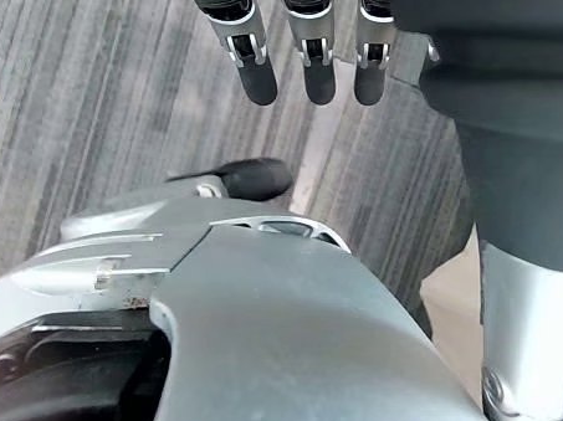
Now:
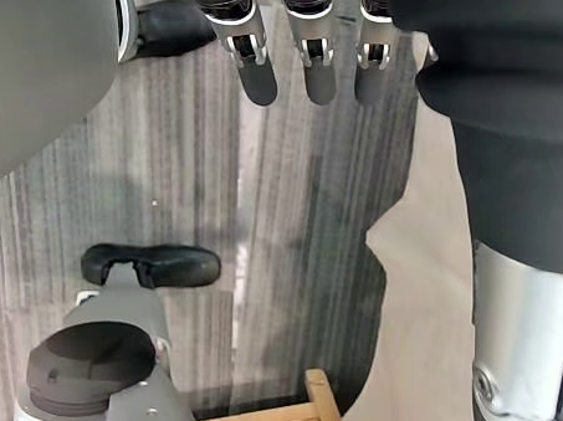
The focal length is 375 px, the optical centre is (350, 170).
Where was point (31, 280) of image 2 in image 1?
hidden
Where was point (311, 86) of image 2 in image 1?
on the gripper
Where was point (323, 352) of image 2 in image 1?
out of view
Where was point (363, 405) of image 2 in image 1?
out of view
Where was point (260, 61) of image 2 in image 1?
on the gripper
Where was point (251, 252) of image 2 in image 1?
hidden
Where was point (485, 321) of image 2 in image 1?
on the gripper
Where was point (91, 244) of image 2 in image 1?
hidden
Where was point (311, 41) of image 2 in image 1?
on the gripper
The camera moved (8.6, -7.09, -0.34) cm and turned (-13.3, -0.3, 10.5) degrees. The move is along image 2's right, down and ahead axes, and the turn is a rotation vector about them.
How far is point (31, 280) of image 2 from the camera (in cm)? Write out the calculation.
In image 1: hidden, so can't triangulate
Depth by eye ≈ 56.6 cm
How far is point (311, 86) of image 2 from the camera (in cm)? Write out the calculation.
In image 1: it moves with the camera, so can't triangulate
Depth by eye ≈ 18.9 cm
